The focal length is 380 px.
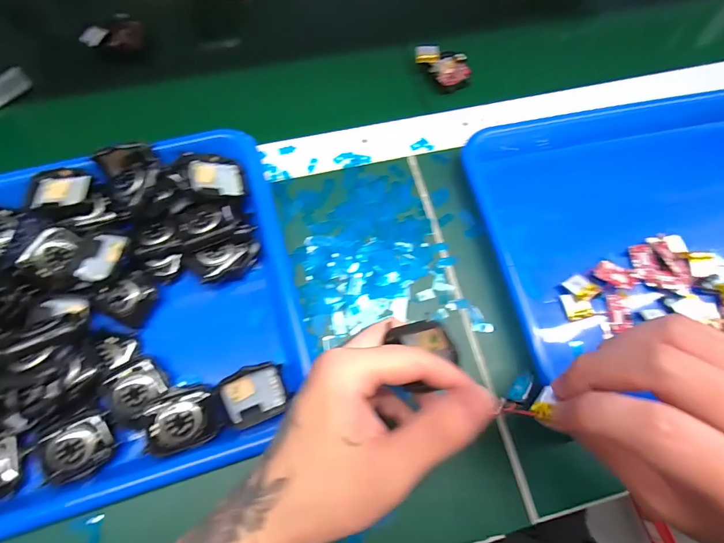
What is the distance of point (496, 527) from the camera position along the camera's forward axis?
0.856 feet

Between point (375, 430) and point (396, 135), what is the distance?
0.886 feet

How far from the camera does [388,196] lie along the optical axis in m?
0.335

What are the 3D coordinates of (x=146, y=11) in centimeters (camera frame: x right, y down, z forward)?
(-37.1, -44.7, 66.1)

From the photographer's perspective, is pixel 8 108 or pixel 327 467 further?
pixel 8 108

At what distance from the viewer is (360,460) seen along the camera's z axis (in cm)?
16.7

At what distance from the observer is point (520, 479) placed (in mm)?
268

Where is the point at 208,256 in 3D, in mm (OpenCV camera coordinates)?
(-114, -11, 285)

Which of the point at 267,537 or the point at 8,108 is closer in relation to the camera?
the point at 267,537

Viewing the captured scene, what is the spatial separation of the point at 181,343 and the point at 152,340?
21mm

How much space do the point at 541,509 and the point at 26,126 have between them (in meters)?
0.563

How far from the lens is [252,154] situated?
0.318m

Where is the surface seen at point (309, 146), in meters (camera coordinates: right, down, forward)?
(-0.048, -0.114, 0.350)

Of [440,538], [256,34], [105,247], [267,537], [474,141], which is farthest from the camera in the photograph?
[256,34]

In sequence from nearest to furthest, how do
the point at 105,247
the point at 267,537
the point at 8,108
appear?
the point at 267,537 → the point at 105,247 → the point at 8,108

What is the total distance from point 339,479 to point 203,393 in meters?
0.134

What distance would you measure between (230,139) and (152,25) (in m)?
0.562

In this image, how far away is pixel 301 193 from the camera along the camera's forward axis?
0.335 m

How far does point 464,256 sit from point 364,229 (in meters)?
0.088

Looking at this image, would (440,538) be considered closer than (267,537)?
No

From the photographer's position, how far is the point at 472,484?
271 mm

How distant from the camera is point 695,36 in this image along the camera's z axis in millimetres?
950

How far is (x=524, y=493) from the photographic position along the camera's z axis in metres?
0.266
